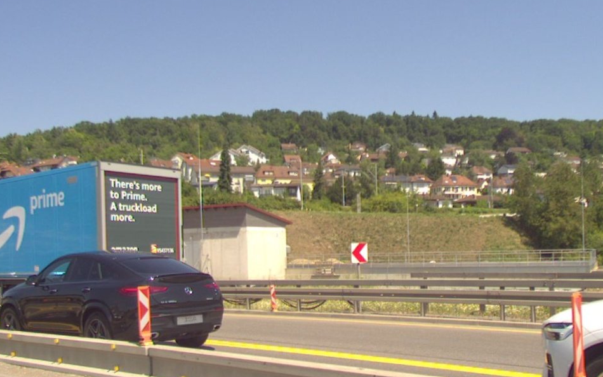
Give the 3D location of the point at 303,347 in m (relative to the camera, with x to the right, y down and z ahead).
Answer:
(0.04, 2.61, 10.52)

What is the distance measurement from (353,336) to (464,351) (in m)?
2.70

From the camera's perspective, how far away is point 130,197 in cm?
1574

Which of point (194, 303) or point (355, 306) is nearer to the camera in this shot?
point (194, 303)

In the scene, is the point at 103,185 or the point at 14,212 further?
the point at 14,212

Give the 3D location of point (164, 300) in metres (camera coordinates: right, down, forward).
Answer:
(-1.65, 1.32, 7.62)

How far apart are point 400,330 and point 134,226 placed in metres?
7.22

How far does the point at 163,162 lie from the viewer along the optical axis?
16541 mm

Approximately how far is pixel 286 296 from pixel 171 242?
3386mm

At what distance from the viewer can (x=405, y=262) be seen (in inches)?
1745

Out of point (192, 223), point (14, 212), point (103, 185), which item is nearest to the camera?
point (103, 185)

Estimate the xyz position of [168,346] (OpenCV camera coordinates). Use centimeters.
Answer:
(-191, 221, 900)

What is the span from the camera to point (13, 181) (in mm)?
18348

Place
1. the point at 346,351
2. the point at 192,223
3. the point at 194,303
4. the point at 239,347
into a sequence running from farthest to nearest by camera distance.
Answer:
the point at 192,223 → the point at 239,347 → the point at 346,351 → the point at 194,303

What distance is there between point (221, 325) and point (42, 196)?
1009 cm

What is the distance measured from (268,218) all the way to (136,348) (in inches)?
1241

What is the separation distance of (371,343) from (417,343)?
30.6 inches

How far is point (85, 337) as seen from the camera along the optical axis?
330 inches

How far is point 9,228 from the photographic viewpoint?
18381 millimetres

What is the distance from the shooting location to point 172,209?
661 inches

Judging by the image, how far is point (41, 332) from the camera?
10.8 m

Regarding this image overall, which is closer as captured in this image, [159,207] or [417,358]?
[417,358]

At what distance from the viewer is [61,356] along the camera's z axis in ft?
28.3
